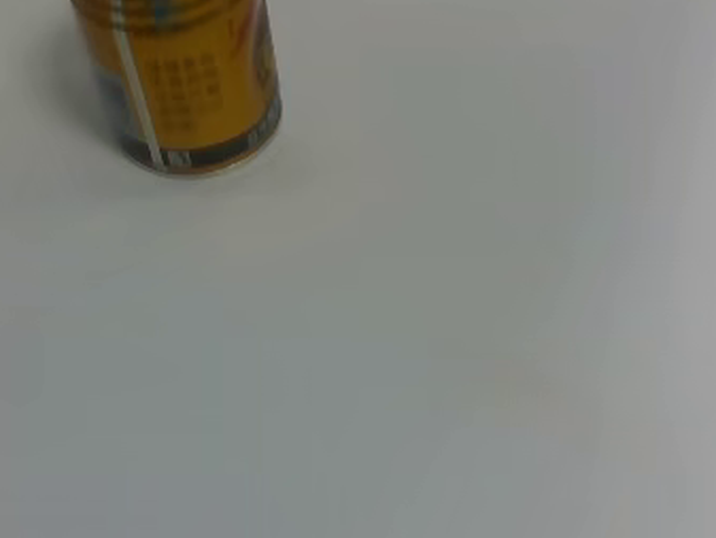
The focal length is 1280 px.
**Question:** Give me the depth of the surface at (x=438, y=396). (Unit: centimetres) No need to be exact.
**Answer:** Its depth is about 40 centimetres.

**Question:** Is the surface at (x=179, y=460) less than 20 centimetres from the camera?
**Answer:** no

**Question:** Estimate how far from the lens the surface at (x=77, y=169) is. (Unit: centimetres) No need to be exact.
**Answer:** 47 centimetres.

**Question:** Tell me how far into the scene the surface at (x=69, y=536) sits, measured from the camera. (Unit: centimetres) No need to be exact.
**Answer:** It's 38 centimetres away.

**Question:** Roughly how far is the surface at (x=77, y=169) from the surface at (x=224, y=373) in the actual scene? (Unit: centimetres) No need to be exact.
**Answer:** Somewhere around 11 centimetres.

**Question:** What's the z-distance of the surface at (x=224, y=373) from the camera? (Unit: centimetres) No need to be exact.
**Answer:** That's 41 centimetres.

